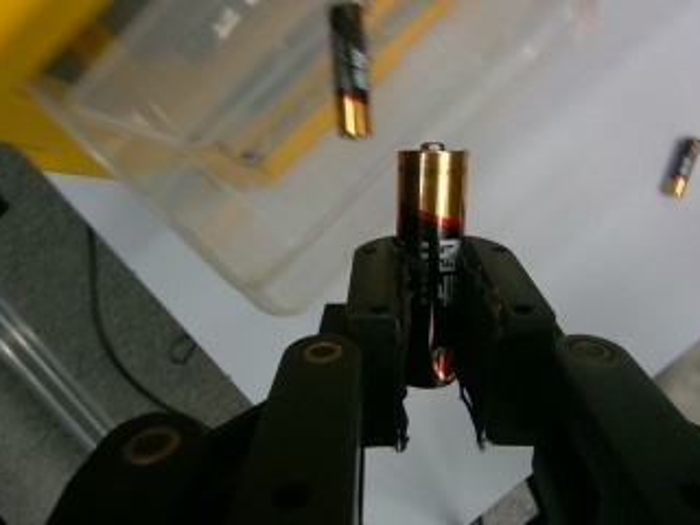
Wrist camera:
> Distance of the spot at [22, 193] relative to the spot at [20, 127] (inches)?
43.9
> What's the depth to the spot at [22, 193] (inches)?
41.8
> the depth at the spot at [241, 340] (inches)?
17.0
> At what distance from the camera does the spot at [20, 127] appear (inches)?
5.2
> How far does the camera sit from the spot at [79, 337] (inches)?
43.3
